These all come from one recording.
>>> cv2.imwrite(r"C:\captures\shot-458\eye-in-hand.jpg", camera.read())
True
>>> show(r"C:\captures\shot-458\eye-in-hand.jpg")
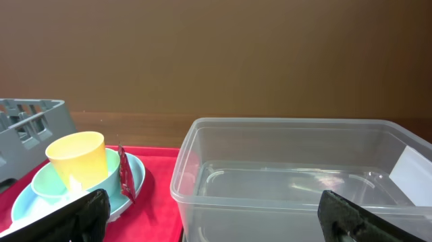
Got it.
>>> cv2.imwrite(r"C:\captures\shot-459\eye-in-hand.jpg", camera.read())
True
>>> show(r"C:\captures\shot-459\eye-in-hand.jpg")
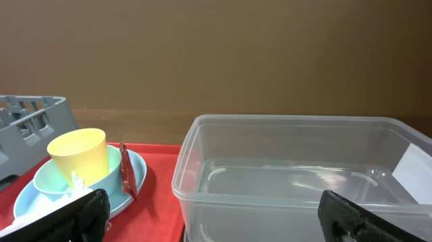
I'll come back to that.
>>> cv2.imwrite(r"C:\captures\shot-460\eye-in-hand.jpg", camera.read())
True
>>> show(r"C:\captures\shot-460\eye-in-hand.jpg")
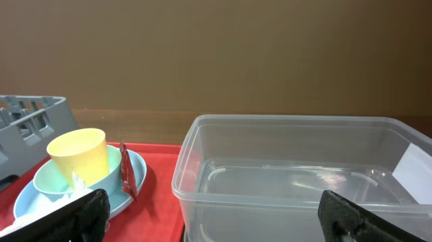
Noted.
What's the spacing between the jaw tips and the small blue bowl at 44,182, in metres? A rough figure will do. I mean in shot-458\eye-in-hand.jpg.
0.33
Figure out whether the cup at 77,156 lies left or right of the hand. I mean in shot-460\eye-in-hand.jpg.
left
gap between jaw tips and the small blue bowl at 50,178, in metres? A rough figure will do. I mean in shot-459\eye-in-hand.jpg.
0.33
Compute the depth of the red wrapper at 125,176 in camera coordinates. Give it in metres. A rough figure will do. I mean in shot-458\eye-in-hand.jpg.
0.31
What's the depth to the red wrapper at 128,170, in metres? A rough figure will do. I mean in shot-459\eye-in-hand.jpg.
0.31
